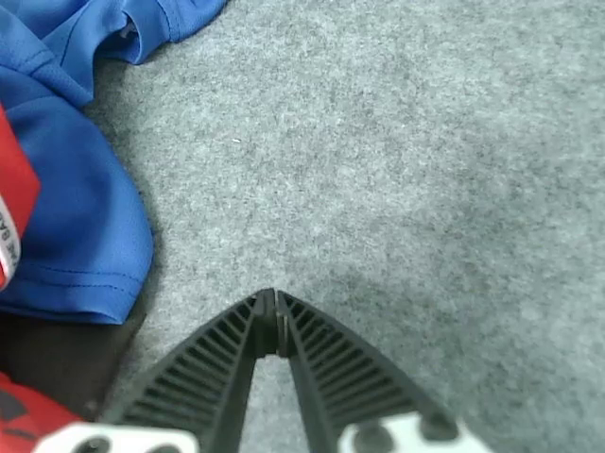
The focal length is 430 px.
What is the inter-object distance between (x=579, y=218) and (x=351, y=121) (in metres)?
0.098

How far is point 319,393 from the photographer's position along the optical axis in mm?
82

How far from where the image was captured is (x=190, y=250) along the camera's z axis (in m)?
0.175

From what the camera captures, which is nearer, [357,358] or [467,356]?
[357,358]

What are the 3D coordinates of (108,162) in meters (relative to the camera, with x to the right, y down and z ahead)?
(-0.080, -0.027, 0.179)

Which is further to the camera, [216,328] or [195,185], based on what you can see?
[195,185]

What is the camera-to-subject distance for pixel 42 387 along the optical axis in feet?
0.500

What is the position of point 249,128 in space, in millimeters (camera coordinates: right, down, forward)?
(-24, -45, 194)

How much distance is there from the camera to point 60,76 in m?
0.170

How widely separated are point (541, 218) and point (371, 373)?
0.115m

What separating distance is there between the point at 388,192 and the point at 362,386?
0.346ft

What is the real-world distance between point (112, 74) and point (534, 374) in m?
0.225

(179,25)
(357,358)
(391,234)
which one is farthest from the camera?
(179,25)

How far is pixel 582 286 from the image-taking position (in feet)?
0.505

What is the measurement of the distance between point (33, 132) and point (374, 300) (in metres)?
0.143

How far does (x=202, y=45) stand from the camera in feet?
0.705

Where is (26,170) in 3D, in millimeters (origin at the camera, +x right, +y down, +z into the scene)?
(-89, -19, 139)

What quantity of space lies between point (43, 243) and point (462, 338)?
15.9 centimetres

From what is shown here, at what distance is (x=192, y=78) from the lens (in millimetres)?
208

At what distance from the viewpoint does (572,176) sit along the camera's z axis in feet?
0.555

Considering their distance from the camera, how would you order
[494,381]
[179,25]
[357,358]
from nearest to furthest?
[357,358], [494,381], [179,25]

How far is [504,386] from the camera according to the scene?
145 mm

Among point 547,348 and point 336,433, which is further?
point 547,348
